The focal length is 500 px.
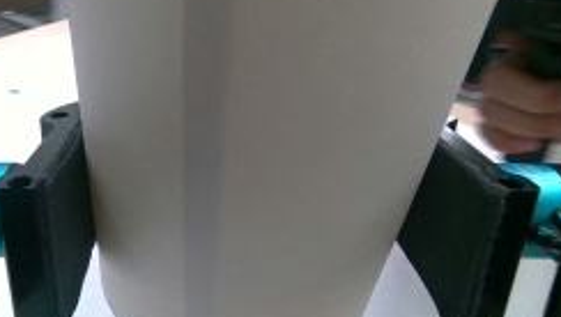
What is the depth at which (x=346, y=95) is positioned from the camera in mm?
63

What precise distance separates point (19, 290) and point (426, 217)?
70 mm

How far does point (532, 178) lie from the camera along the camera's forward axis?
8.9 cm

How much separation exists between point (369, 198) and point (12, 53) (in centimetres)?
49.9

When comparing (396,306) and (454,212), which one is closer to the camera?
(454,212)

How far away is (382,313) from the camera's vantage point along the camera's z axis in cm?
28.9

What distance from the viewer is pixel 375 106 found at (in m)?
0.066

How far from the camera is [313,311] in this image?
0.282 feet

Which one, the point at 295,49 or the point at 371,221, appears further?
the point at 371,221

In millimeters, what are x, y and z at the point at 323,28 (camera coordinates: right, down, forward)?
(5, -15, 57)

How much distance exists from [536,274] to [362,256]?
312mm

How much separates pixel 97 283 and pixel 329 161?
22.0cm

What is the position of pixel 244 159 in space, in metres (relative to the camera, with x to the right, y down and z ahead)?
(-0.005, 0.000, 0.066)

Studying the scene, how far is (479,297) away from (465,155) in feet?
0.075

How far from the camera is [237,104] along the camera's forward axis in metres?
0.062

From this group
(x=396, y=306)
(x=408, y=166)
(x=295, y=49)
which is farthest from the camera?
(x=396, y=306)

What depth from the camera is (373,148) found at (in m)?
0.071

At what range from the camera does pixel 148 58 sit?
0.061 meters

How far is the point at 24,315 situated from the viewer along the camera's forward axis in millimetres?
77

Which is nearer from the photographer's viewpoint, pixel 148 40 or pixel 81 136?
pixel 148 40

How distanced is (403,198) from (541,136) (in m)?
0.239

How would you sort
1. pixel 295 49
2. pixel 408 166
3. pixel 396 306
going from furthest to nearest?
pixel 396 306 > pixel 408 166 > pixel 295 49

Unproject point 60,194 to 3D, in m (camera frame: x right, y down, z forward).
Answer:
(-0.035, 0.006, 0.075)
